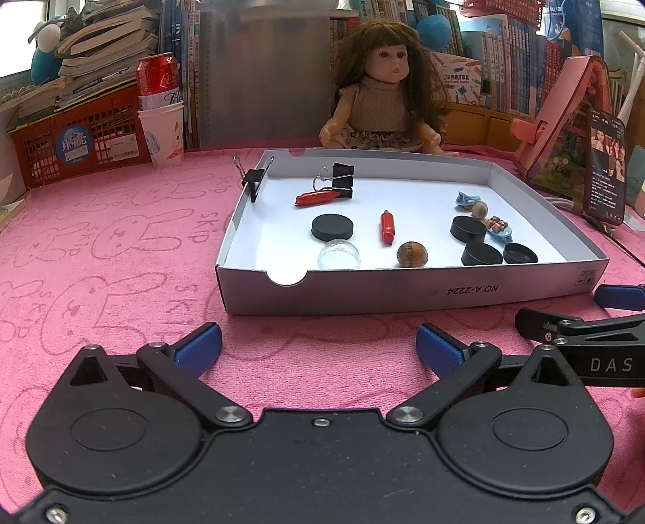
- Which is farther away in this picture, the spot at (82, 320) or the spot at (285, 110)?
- The spot at (285, 110) is deeper.
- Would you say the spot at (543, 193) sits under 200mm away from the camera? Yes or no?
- No.
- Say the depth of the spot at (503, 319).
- Approximately 171mm.
